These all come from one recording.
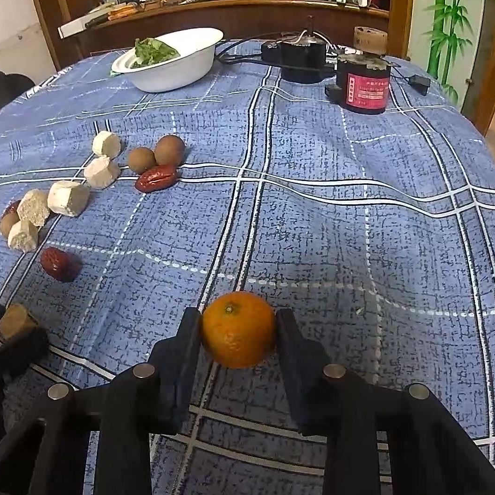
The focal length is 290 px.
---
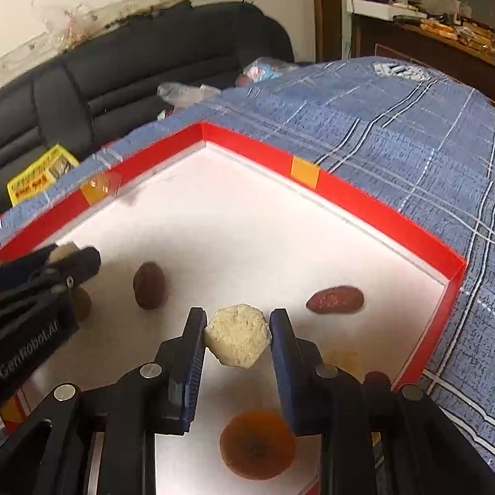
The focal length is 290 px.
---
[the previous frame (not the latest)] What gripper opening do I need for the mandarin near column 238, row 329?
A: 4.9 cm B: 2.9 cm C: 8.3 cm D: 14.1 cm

B

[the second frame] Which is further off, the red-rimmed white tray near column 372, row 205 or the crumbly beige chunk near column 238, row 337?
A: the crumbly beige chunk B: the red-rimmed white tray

B

